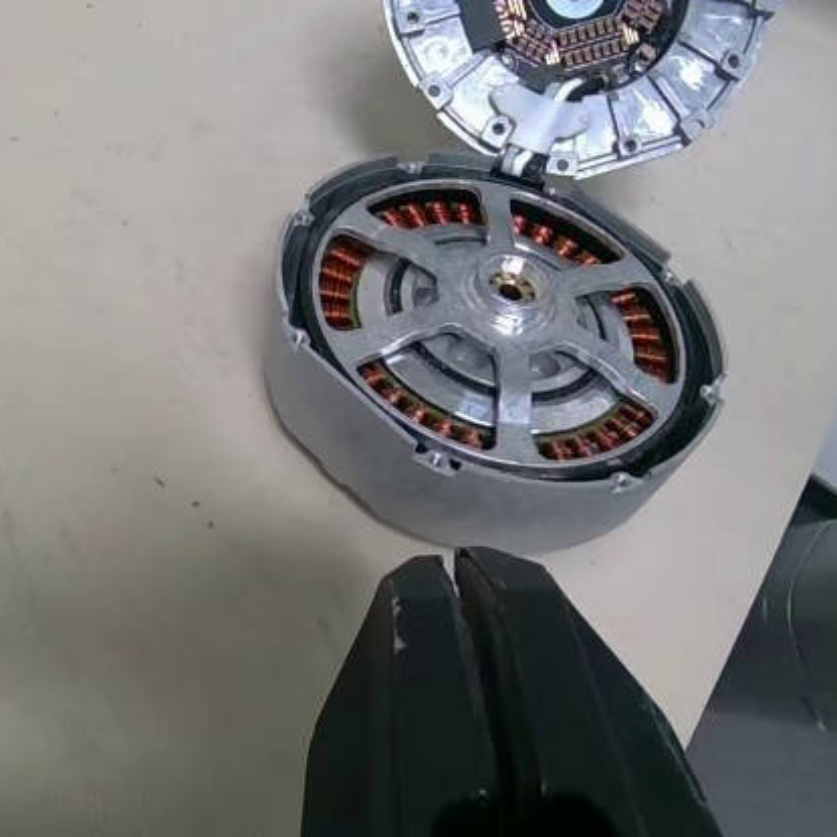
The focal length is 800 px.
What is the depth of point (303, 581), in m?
0.140
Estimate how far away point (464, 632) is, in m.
0.078
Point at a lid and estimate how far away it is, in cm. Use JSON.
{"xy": [573, 89], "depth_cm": 17.1}
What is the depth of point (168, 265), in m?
0.166
